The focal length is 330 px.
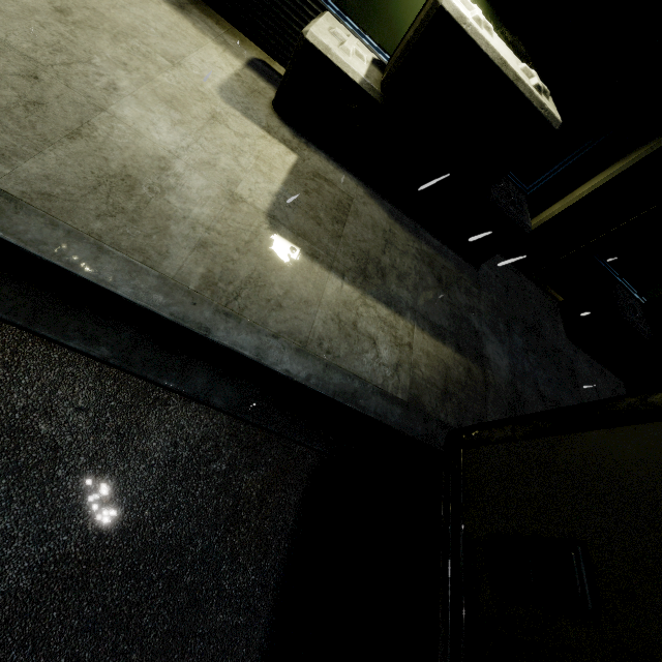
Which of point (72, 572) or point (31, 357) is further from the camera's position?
point (31, 357)

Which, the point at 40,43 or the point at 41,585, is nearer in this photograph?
the point at 41,585

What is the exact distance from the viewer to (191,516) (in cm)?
229

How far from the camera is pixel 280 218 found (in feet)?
11.8

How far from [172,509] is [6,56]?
12.5 feet

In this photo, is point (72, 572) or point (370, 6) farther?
point (370, 6)

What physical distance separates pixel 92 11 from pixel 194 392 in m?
4.07

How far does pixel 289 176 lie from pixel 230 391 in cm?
268

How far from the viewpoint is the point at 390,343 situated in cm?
368

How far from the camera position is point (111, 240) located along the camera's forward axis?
8.25 ft

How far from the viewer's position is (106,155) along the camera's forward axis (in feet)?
9.15

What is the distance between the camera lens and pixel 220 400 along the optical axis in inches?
104

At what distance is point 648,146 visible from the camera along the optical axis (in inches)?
183

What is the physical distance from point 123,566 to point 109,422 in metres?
0.88

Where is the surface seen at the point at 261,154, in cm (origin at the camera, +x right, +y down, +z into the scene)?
(-81, -205, 385)

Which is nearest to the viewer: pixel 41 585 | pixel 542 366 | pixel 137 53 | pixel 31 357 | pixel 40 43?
pixel 41 585

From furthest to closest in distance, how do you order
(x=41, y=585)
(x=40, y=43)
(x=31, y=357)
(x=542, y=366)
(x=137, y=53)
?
(x=542, y=366), (x=137, y=53), (x=40, y=43), (x=31, y=357), (x=41, y=585)

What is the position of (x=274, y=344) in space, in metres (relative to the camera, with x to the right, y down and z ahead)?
(-0.49, 0.12, 2.86)

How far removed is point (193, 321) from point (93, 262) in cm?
78

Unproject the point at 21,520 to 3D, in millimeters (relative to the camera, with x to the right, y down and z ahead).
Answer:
(-1743, 1068, 1862)

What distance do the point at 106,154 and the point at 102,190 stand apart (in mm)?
404

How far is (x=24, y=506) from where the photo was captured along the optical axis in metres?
1.89

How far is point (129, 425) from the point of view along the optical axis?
2316 mm
